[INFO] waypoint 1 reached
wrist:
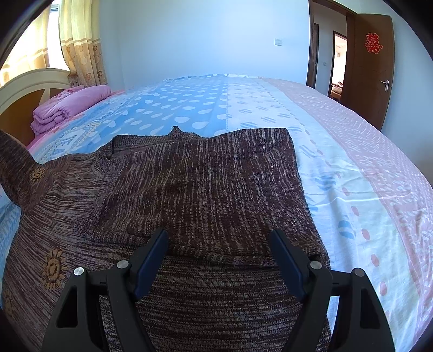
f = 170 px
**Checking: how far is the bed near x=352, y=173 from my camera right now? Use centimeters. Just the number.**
18.9

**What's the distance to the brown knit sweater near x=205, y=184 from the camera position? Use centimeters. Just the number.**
16.0

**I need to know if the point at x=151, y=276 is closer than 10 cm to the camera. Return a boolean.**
true

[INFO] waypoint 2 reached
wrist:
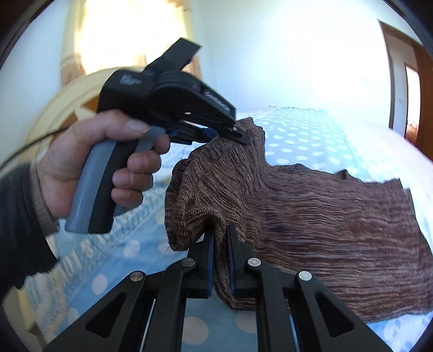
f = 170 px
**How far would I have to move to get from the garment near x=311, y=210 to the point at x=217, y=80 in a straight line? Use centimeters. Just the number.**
242.5

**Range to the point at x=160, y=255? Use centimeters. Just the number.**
17.4

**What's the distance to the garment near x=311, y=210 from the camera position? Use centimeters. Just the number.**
18.6

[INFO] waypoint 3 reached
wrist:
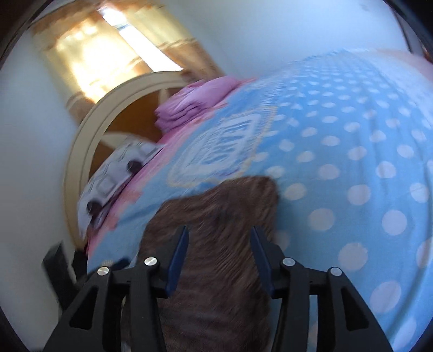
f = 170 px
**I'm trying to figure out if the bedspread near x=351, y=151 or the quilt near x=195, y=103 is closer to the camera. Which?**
bedspread

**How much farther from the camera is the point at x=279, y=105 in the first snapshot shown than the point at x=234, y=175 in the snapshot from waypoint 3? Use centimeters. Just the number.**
11.7

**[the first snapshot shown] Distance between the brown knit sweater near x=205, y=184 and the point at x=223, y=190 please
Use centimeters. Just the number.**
1.9

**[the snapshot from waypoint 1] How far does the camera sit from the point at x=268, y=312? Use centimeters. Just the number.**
8.1

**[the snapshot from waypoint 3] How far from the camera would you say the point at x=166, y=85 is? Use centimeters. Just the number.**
113.5

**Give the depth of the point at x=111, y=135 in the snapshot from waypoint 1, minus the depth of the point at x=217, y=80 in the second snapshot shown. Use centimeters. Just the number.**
-173.0

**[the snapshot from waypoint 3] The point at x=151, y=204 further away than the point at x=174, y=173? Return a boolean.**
false

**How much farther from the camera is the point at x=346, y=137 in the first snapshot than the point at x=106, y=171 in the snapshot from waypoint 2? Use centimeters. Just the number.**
17.4

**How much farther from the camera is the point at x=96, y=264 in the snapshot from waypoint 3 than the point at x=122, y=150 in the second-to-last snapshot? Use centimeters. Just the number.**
22.9

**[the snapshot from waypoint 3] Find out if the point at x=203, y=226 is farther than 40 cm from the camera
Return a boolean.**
false

